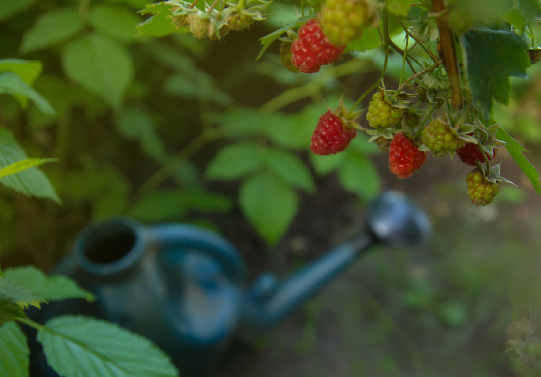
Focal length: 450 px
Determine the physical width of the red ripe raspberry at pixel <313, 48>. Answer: Around 2.0 cm
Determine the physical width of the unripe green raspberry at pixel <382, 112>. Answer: Around 1.3 cm
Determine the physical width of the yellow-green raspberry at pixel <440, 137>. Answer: Around 1.4 cm
